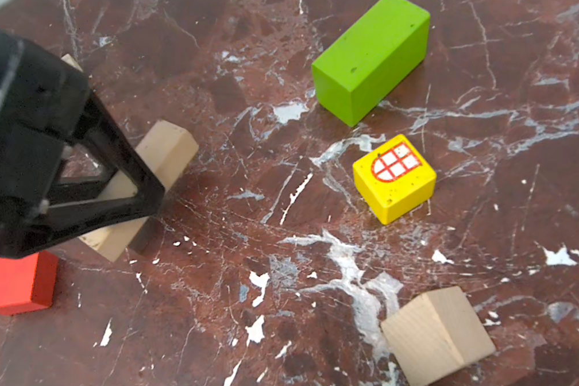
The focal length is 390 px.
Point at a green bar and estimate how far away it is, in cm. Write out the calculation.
Location: (378, 50)
Edges: (347, 30), (398, 82)
Apparent size = √((398 - 347)² + (82 - 30)²) = 73 px
Real size ≈ 3.9 cm
Distance = focal length · real size / apparent size = 390 · 3.9 / 73 = 20.8 cm
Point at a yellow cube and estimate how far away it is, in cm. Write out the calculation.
Location: (393, 175)
Edges: (364, 198), (423, 158)
Apparent size = √((423 - 364)² + (198 - 158)²) = 71 px
Real size ≈ 3.3 cm
Distance = focal length · real size / apparent size = 390 · 3.3 / 71 = 18.1 cm
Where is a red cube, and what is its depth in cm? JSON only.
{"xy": [22, 280], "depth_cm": 21.6}
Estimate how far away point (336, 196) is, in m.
0.21
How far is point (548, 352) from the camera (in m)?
0.16
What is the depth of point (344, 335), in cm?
18.2
